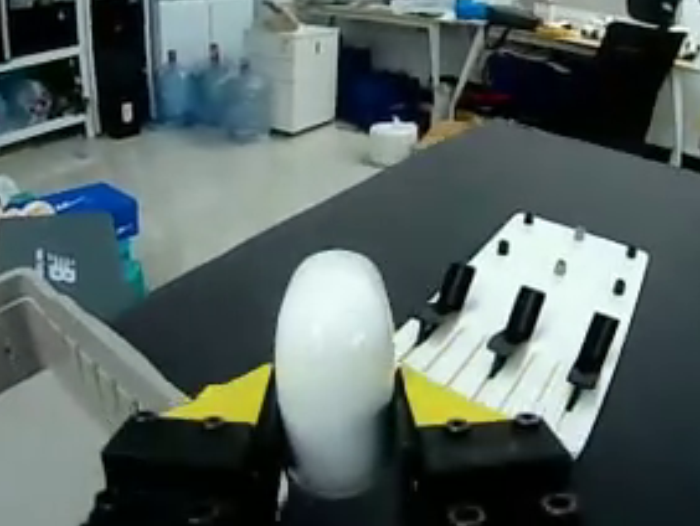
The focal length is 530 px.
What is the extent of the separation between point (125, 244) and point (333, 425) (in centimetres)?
134.5

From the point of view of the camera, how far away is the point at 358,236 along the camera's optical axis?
1.744ft

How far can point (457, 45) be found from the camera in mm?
3108

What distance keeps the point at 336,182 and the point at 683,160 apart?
2109 mm

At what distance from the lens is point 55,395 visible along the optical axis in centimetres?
31.8

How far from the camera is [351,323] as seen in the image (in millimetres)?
115

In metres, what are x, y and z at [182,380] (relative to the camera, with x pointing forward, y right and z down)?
(0.348, -0.115, 0.085)

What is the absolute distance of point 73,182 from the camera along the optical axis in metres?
2.386

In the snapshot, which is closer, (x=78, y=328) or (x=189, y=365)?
(x=78, y=328)

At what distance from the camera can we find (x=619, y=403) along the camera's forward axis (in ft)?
1.101

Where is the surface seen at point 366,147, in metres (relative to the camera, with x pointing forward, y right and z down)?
(2.930, 0.093, -0.654)

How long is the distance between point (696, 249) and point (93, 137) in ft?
10.614

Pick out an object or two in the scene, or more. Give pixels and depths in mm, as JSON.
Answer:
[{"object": "white earbud case", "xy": [333, 368], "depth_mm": 111}]

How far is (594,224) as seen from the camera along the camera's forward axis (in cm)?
56.6

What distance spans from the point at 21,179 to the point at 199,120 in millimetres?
1193

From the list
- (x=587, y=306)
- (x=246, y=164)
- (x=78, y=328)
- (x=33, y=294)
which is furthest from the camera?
(x=246, y=164)

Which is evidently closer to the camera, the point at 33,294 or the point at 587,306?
the point at 33,294

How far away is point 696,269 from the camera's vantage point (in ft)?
1.583
